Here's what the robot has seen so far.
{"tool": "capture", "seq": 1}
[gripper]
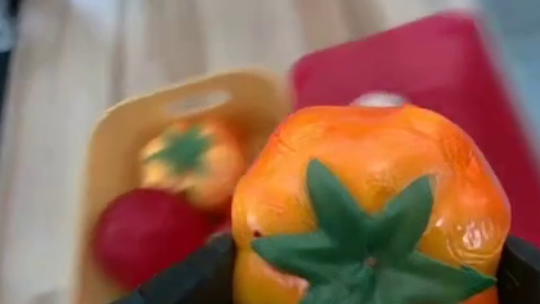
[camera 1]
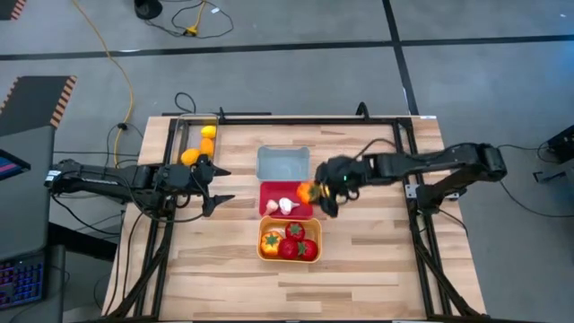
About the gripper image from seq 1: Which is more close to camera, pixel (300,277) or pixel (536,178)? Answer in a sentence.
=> Of pixel (300,277) and pixel (536,178), the one in front from the camera's view is pixel (300,277).
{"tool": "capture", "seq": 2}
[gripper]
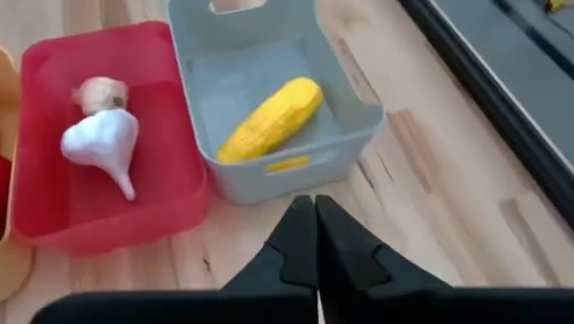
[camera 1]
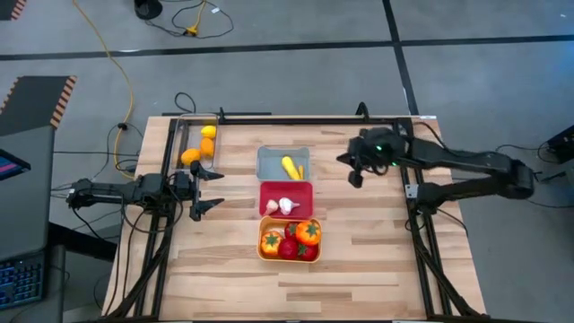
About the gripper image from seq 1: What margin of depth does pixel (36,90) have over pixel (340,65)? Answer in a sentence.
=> The additional distance from the camera to pixel (36,90), beyond pixel (340,65), is 0.183 m.
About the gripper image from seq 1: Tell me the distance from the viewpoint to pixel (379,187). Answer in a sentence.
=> Pixel (379,187) is at a depth of 0.082 m.
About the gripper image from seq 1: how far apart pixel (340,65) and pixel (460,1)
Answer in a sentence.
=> The real-world distance between pixel (340,65) and pixel (460,1) is approximately 0.139 m.
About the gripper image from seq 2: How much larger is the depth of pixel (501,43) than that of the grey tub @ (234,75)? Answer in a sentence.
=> Seen from the camera, pixel (501,43) lies further off than the grey tub @ (234,75) by about 1.307 m.
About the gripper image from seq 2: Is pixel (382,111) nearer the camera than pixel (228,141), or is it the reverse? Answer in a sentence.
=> Comparing pixel (382,111) with pixel (228,141), the nearer to the camera is pixel (382,111).
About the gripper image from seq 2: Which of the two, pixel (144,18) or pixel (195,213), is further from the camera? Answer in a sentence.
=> Of pixel (144,18) and pixel (195,213), the camera is farther from pixel (144,18).
